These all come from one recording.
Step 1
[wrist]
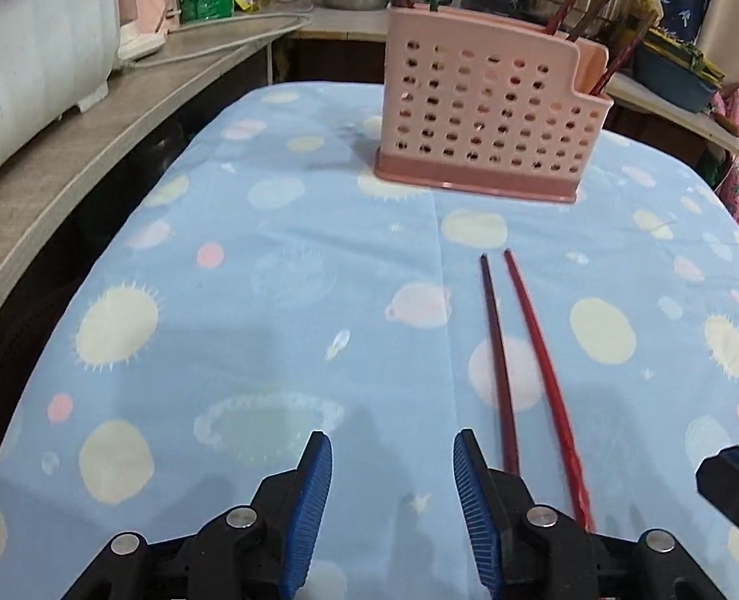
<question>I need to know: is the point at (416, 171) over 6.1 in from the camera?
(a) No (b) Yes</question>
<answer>b</answer>
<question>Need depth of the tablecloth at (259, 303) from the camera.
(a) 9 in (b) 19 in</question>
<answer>a</answer>
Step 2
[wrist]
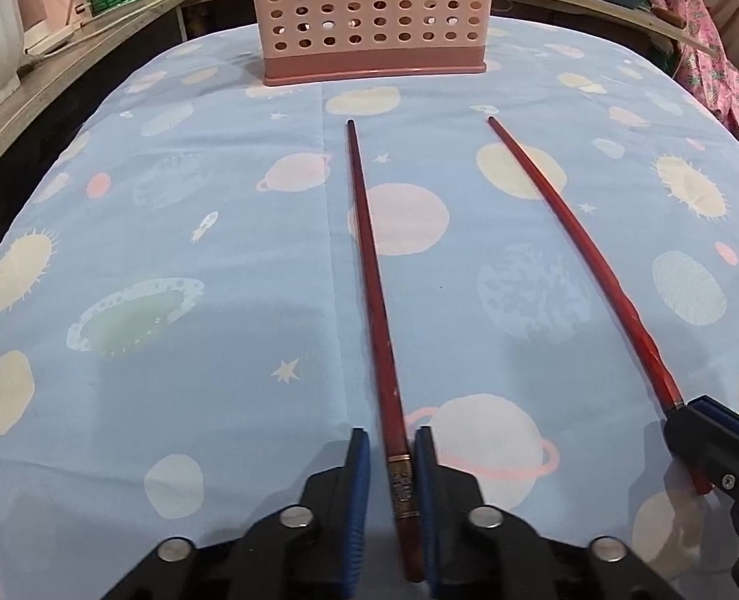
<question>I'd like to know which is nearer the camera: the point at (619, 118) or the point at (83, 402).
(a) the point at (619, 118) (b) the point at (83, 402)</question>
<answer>b</answer>
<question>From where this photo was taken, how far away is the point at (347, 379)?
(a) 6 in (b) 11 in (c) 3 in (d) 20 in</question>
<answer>a</answer>
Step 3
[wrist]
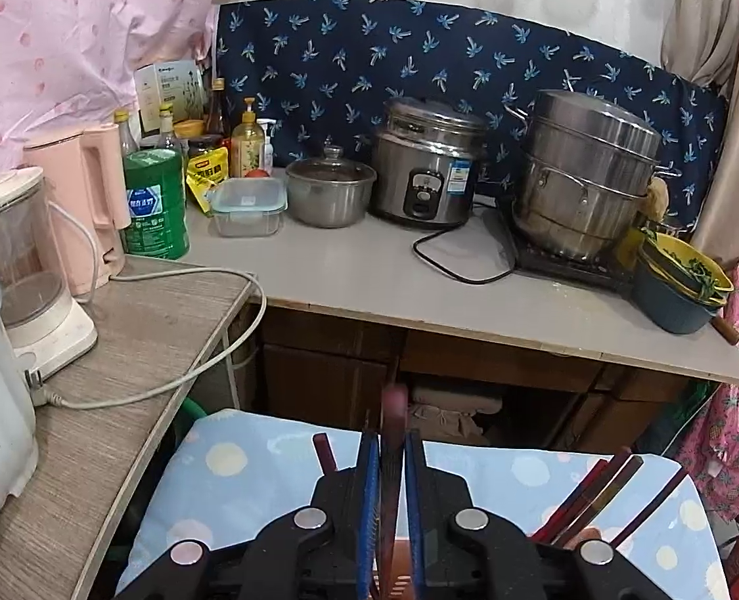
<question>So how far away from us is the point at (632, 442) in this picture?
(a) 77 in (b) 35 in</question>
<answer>b</answer>
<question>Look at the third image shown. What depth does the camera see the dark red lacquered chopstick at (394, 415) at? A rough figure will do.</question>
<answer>4 in</answer>
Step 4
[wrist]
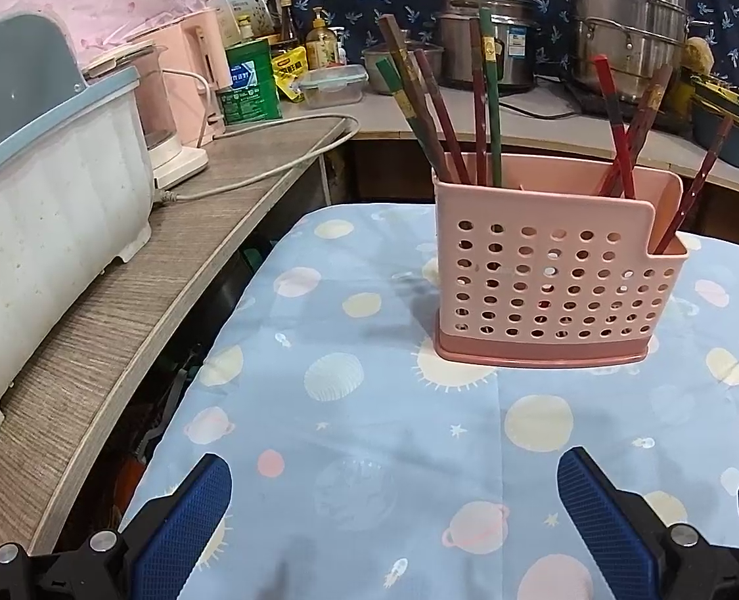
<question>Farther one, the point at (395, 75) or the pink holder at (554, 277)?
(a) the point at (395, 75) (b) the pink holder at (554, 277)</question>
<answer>b</answer>
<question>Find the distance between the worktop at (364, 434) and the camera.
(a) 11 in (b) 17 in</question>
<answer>a</answer>
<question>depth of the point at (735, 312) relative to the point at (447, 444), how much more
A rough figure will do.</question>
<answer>2 in</answer>
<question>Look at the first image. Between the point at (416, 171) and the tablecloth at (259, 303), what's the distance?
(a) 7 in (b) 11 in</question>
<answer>a</answer>
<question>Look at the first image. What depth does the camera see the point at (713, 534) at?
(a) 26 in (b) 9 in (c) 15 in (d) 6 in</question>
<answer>d</answer>
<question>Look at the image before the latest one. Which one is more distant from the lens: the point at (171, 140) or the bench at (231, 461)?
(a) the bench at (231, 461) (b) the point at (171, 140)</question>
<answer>b</answer>
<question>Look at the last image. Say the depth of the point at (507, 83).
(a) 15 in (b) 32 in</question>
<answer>b</answer>
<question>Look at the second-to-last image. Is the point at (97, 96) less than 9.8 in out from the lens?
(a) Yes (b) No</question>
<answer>b</answer>
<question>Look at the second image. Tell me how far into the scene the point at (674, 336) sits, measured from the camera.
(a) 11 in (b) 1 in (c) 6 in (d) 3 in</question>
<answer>c</answer>
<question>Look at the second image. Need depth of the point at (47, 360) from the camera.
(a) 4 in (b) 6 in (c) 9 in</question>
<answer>b</answer>
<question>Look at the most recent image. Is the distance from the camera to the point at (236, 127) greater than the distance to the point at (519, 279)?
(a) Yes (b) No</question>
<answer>a</answer>
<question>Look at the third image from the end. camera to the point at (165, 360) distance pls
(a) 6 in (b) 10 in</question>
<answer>a</answer>
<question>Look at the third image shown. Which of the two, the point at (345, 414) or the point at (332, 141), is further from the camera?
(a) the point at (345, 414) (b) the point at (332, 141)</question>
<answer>b</answer>
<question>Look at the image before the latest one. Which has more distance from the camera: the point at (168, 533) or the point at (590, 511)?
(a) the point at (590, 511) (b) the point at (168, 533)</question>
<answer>b</answer>
